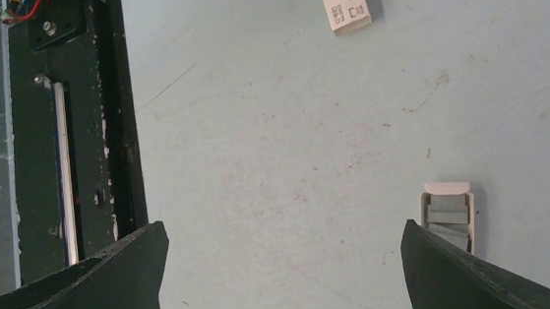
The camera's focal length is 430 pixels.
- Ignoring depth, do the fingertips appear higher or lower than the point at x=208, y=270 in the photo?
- In the photo, the fingertips appear higher than the point at x=208, y=270.
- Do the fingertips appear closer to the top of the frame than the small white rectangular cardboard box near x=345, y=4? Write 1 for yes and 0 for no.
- 0.
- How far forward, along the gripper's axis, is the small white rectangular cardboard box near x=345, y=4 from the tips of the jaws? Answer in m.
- That'd be 0.230 metres.
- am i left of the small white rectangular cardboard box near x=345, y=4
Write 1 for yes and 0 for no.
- 1
